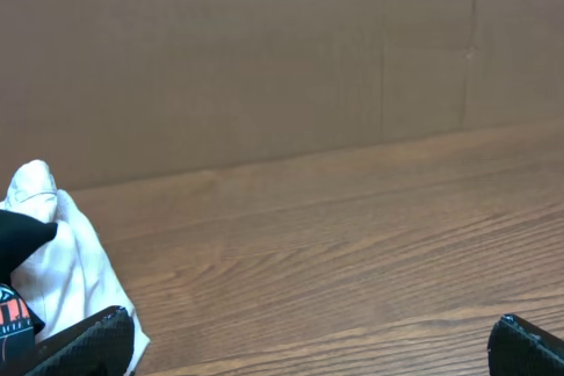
| the cream garment at (64, 280) horizontal side vs hand | left |
| the cream garment at (64, 280) depth along approach from fingertips | 167 millimetres |
